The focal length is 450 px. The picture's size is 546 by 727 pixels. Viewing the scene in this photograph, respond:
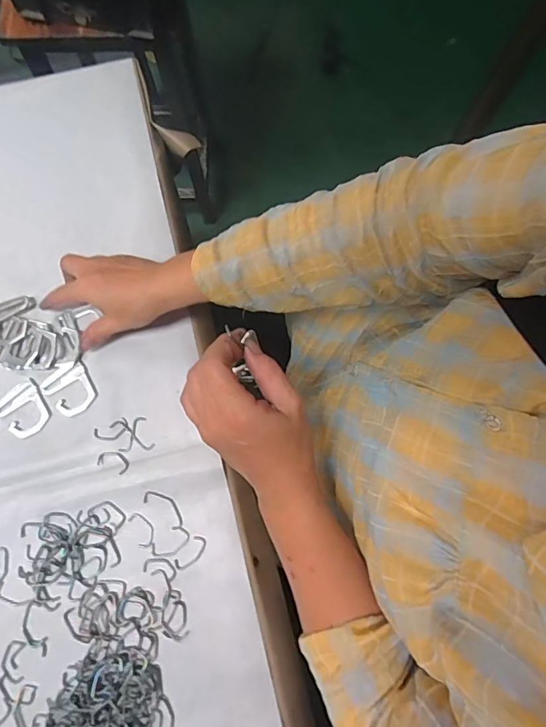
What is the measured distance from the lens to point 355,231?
0.34 metres

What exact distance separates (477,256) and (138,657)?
44.1cm

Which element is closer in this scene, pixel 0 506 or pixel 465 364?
pixel 465 364

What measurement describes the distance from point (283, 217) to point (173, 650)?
39.7 cm

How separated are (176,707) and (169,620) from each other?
72 mm

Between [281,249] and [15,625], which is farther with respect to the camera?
[15,625]

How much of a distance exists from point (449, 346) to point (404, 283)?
0.08 meters

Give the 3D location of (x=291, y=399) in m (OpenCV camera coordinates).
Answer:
(0.013, 0.025, 0.316)

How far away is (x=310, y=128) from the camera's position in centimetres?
134.9

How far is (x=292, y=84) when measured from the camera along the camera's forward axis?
158.8 cm

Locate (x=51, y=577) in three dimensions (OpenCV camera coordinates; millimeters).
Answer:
(-208, 200, 427)

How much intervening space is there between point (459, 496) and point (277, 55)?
5.455 feet

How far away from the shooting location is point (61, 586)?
0.43m

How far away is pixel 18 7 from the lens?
690mm

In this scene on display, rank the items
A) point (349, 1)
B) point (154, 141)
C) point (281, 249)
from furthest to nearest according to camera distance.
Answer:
1. point (349, 1)
2. point (154, 141)
3. point (281, 249)

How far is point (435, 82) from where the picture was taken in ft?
5.38

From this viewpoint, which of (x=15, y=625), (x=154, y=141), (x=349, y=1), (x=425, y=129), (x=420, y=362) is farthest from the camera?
(x=425, y=129)

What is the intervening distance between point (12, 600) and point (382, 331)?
1.461 feet

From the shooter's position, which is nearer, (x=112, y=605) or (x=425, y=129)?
(x=112, y=605)

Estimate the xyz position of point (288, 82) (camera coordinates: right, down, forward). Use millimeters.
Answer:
(57, -1022, 1578)

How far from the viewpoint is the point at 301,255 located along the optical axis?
1.161ft

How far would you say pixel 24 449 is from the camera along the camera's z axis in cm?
44.5

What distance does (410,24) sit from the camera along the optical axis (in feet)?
4.71
